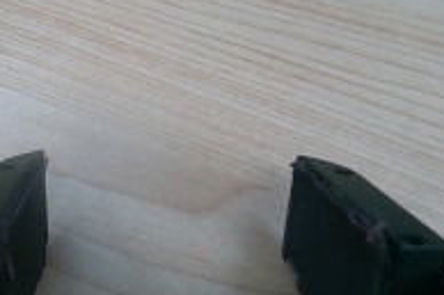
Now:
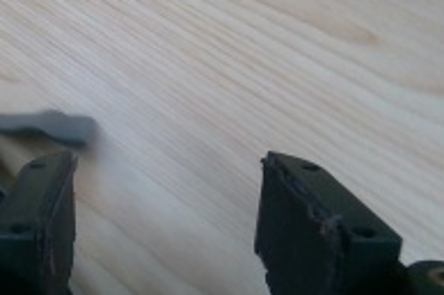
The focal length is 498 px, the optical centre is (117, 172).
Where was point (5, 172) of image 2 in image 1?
out of view
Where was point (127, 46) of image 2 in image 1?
out of view
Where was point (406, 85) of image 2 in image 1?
out of view
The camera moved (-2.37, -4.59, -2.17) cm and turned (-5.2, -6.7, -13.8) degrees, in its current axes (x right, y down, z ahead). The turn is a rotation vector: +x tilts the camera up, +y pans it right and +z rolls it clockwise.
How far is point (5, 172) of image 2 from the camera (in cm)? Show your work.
In image 1: out of view, so can't triangulate
Depth ≈ 15.5 cm
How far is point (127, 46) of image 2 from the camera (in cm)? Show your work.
In image 1: out of view, so can't triangulate
Depth ≈ 17.6 cm
